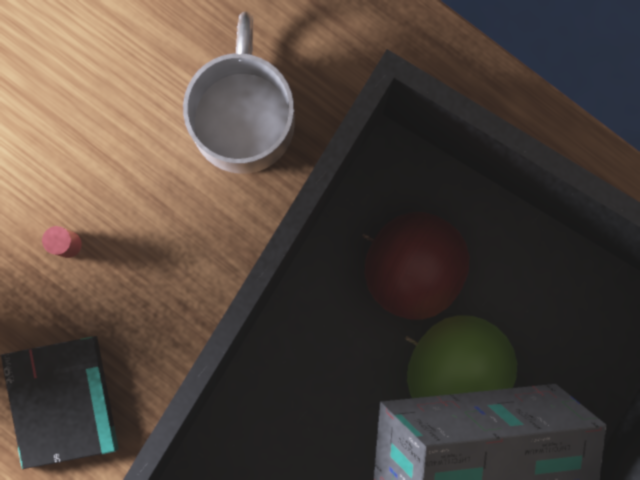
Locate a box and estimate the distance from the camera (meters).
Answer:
(59, 402), 1.462 meters

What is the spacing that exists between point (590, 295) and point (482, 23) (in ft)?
2.587

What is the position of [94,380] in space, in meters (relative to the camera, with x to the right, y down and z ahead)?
(-0.167, 0.104, 1.463)

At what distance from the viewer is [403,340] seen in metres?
1.489

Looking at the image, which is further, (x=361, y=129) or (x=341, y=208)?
(x=341, y=208)

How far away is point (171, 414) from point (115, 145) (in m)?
0.299

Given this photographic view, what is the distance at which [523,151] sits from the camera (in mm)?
1278

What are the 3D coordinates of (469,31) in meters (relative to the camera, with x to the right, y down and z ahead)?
(0.114, -0.159, 1.503)

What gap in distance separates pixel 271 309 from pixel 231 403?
0.077 metres

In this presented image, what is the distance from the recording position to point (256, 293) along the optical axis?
4.179ft

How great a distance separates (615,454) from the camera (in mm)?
1423

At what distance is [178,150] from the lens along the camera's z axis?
4.917 ft

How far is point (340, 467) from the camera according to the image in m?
1.485

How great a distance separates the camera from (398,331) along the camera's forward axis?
1.490 meters

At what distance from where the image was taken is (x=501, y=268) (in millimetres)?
1492

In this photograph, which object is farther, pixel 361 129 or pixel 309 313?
pixel 309 313

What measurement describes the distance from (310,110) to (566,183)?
281 millimetres

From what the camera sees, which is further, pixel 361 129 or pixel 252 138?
pixel 252 138
